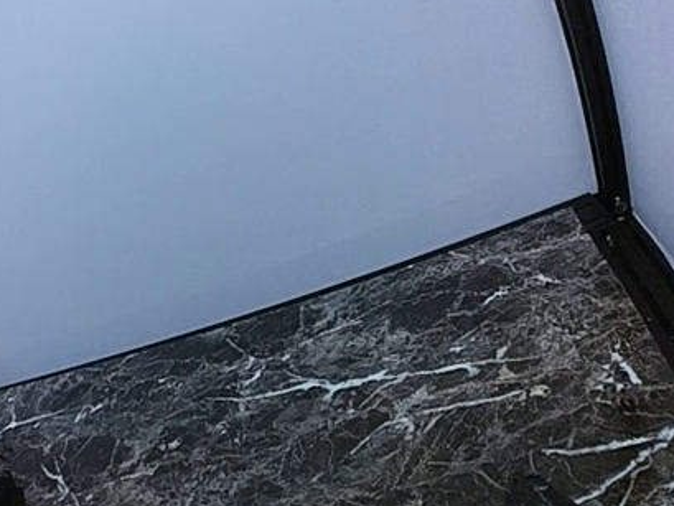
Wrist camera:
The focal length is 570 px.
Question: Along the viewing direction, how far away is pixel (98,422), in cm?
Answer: About 60.1 centimeters

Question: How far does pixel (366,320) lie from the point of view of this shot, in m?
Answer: About 0.572 meters

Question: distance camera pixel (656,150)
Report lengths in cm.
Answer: About 45.9 centimeters

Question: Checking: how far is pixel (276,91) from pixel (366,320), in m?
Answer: About 0.246 meters

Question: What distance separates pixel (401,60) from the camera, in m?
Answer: About 0.524 meters

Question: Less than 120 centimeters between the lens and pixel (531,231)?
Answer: Yes

